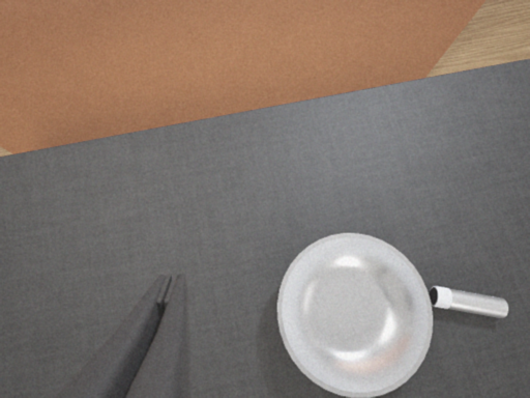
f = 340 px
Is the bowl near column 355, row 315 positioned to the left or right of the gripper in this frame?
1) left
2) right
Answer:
2)
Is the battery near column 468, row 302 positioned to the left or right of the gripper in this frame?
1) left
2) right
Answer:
2)
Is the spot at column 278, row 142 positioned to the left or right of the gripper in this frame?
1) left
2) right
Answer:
2)
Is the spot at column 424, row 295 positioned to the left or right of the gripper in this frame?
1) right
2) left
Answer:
1)
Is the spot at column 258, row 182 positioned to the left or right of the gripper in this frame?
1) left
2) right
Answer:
2)
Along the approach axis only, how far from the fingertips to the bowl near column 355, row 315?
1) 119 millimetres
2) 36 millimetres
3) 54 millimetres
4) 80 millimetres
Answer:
4)
